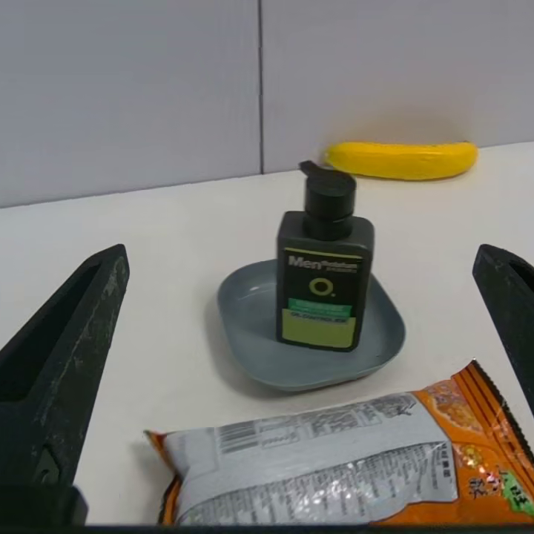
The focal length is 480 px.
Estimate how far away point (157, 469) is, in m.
0.298
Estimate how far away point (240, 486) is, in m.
0.235
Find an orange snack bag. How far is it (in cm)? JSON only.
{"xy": [405, 458], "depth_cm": 24.3}
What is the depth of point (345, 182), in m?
0.291
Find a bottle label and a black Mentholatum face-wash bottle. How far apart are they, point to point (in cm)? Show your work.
Bottle label: pixel (322, 273), depth ≈ 31.4 cm
Black Mentholatum face-wash bottle: pixel (325, 238), depth ≈ 30.1 cm
Gap in the image plane ≈ 2.2 cm
Depth gap = 31.4 − 30.1 = 1.3 cm
Distance = √(gap in the image plane² + depth gap²) = √(2.2² + 1.3²) = 2.6 cm
